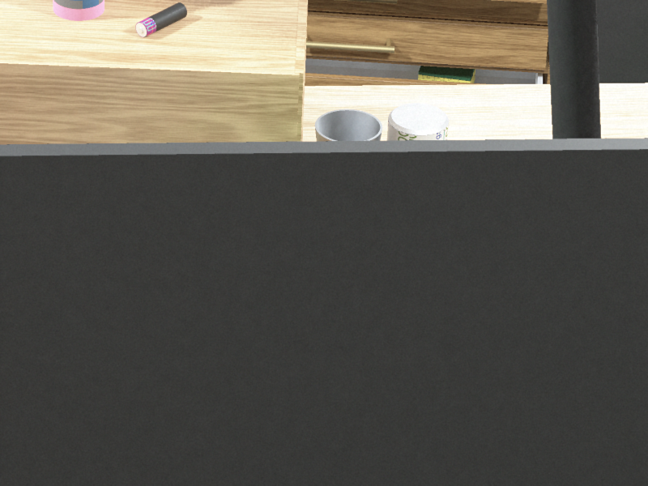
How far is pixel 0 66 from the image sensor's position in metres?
3.280

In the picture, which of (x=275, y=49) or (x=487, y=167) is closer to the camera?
(x=487, y=167)

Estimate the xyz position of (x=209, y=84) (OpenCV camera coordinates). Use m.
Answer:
(-0.125, -0.173, 3.288)

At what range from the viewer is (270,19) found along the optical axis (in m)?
3.384

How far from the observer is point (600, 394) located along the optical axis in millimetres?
2882

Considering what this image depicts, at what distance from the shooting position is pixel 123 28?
335.3cm

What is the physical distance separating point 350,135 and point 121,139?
1.451 feet

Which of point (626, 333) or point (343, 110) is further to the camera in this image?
point (343, 110)

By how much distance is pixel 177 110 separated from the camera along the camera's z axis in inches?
130.16

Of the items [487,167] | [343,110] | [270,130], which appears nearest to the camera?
[487,167]

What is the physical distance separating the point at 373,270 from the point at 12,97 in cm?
67.2

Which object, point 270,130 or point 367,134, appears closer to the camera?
point 270,130

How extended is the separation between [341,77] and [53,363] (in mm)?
2081

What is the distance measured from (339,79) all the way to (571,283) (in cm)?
206.0

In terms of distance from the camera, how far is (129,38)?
131.29 inches

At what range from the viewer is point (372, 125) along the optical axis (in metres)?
3.667

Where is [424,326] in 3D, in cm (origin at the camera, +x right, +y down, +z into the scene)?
(9.4, 7.9, 282.3)

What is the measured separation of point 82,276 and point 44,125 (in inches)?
23.06

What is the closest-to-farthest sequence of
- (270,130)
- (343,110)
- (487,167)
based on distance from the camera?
(487,167)
(270,130)
(343,110)

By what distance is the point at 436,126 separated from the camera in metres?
3.629

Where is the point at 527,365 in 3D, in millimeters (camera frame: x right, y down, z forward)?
(193, 116, 2857)

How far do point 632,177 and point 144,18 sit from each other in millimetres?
812

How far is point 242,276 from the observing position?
277.7 centimetres
